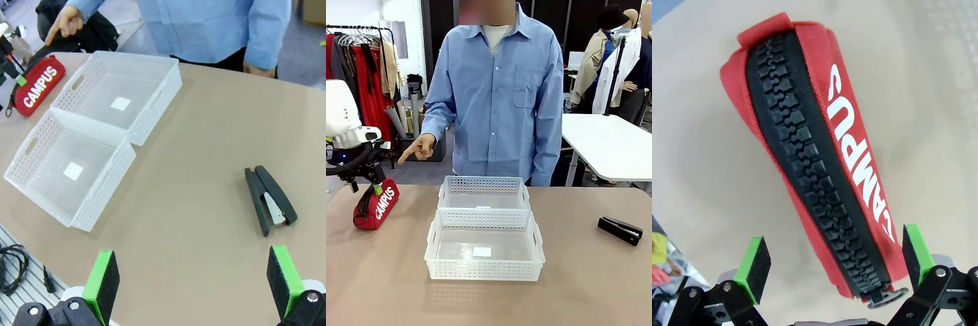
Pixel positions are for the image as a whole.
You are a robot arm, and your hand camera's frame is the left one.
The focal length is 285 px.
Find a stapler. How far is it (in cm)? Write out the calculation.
Pixel: (268, 201)
Endpoints: (253, 203), (283, 193)
Span in the image = √((283 - 253)² + (203 - 193)²) = 32 px
Physical span ≈ 5.3 cm
Distance = focal length · physical span / span in the image = 285 · 5.3 / 32 = 47.2 cm
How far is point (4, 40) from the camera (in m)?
0.635
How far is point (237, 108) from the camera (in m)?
0.589
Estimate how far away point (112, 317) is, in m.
0.455
